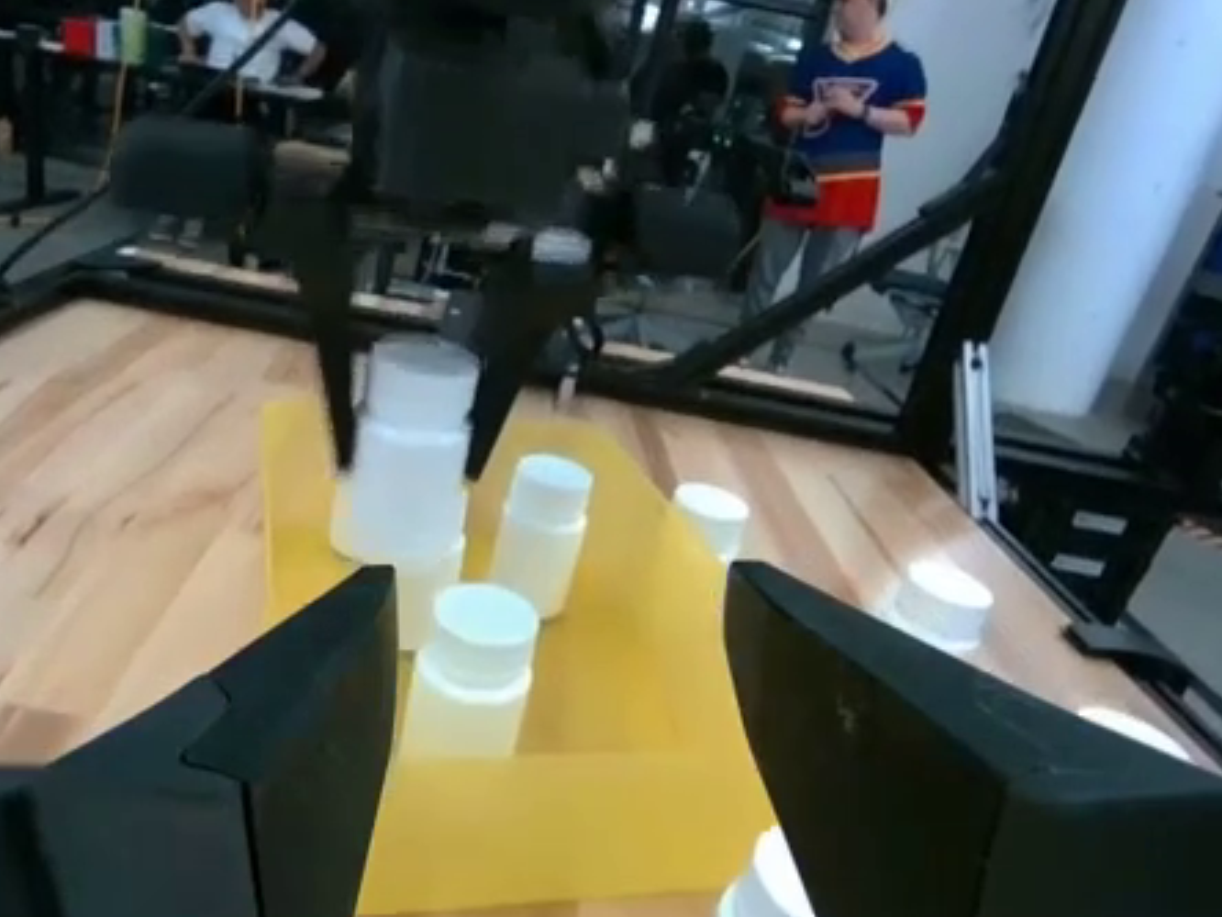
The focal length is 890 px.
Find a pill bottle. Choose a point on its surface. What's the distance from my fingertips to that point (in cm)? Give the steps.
Where the fingertips would meet: at (573, 606), depth ≈ 11.0 cm
Pill bottle: at (411, 455), depth ≈ 28.7 cm
Forward = object depth - fingertip depth = 28.7 - 11.0 = 17.7 cm
Right of the fingertips ≈ -3.6 cm
Down from the fingertips ≈ -1.7 cm
Total distance = sqrt(forward^2 + right^2 + down^2) = sqrt(17.7^2 + (-3.6)^2 + (-1.7)^2) = 18.1 cm
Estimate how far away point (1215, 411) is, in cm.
70.6
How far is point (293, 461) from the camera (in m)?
0.443
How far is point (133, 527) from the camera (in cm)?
43.4
